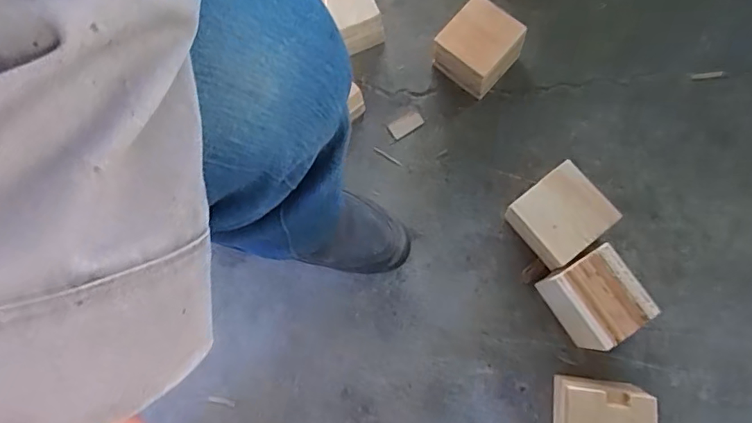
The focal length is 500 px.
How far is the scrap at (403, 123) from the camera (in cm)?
72.6
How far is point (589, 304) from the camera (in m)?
0.562
